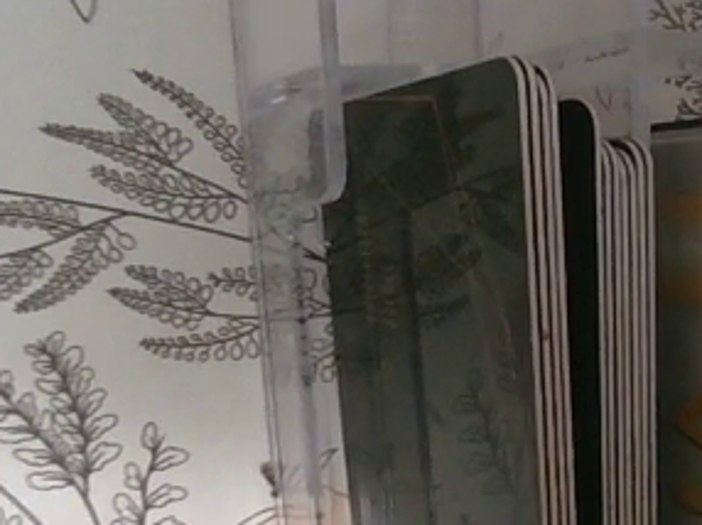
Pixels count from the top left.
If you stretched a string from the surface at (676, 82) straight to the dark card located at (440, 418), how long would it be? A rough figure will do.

Just about 74 mm.

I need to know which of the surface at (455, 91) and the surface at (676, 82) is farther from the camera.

I think the surface at (676, 82).

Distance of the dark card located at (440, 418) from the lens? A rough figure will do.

Its depth is about 106 mm.

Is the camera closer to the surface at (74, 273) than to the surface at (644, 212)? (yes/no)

No.

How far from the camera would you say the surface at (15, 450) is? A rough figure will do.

I'd say 131 mm.

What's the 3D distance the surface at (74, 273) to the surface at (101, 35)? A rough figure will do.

Estimated: 31 mm.

